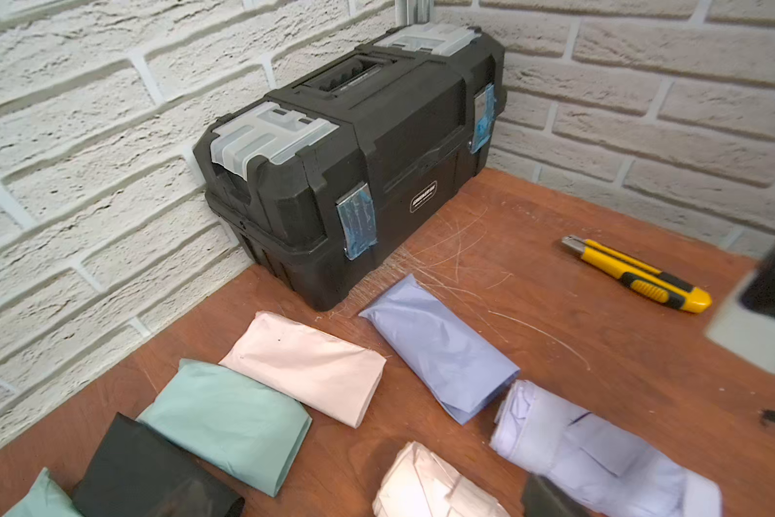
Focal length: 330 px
- What is the lateral distance, with direction, from the gripper tips to the black toolbox at x=333, y=164?
- About 3.3 cm to the left.
- Could you estimate how far the black toolbox at x=333, y=164 is from the camera?
- Approximately 31.8 cm.
- How far do the fingertips need to slide left or right to match up with the fabric at x=461, y=368?
- My estimate is 9.5 cm to the right.
- How far forward is the fabric at x=461, y=368, measured from the fingertips along where the gripper points?
- Roughly 20.8 cm.
